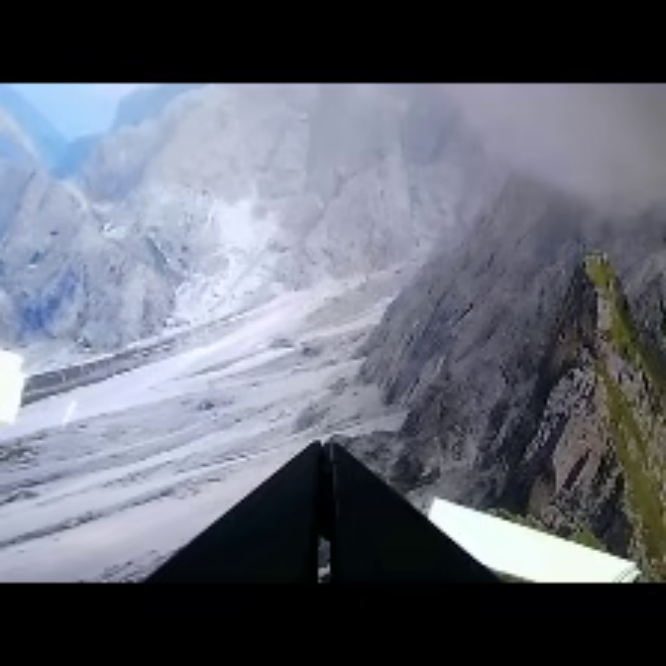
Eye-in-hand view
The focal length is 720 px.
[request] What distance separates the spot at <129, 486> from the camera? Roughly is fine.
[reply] Seen from the camera, the spot at <129, 486> lies at a depth of 18 inches.
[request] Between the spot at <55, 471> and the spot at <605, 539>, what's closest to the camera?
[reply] When the spot at <55, 471> and the spot at <605, 539> are compared by distance to the camera, the closer is the spot at <55, 471>.
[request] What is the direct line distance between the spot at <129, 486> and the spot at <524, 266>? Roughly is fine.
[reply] The vector from the spot at <129, 486> to the spot at <524, 266> has a length of 13 inches.
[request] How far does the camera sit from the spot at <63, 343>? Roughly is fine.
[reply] The range from the camera to the spot at <63, 343> is 17 inches.
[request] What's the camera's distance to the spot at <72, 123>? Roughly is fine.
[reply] Relative to the camera, the spot at <72, 123> sits at a depth of 17 inches.
